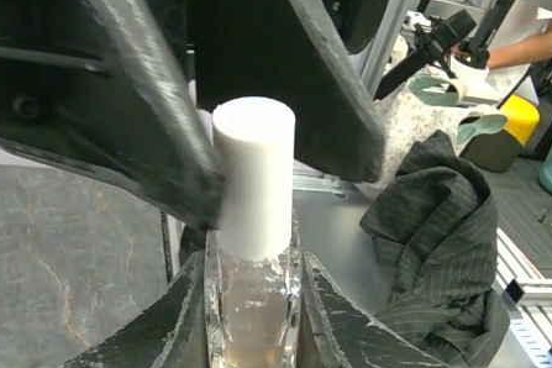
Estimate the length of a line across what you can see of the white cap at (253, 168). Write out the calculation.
Actual size ≈ 3.3 cm
Opposite edges: (253, 96), (253, 259)
Size in the image = 259 - 96 = 163 px
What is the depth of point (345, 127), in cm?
11.5
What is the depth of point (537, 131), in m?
3.266
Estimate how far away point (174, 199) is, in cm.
9.6
